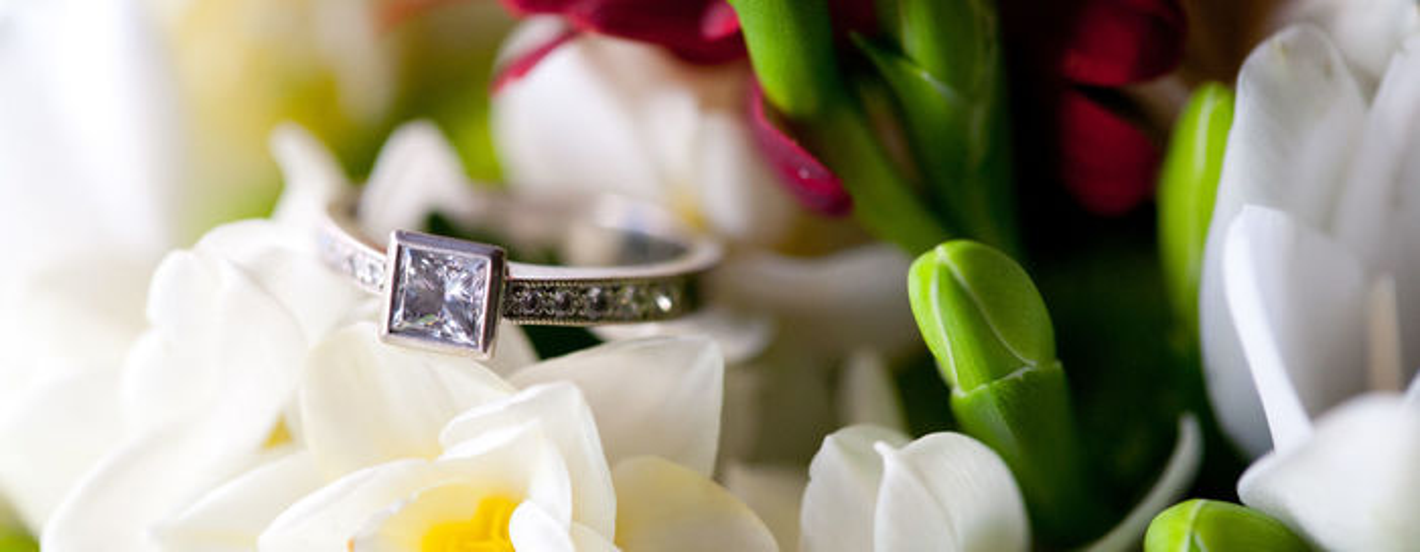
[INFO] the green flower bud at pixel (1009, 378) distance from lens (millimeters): 88
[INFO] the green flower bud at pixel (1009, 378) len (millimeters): 15
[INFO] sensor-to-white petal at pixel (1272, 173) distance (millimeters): 86
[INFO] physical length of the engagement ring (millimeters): 22
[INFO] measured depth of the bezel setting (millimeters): 98
